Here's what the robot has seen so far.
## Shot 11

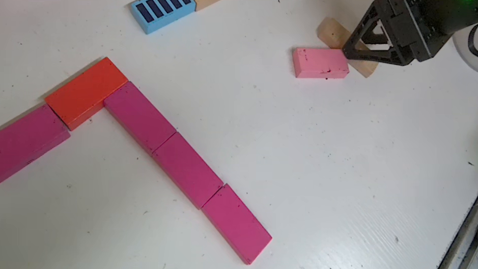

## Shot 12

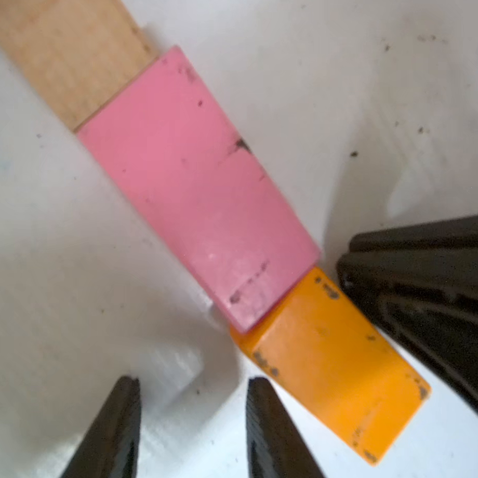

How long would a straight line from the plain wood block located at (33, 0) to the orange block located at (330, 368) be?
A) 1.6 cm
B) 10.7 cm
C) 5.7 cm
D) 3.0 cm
B
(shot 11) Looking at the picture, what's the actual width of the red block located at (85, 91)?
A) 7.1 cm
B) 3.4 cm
B
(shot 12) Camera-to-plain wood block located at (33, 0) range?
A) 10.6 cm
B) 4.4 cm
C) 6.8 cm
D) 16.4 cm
C
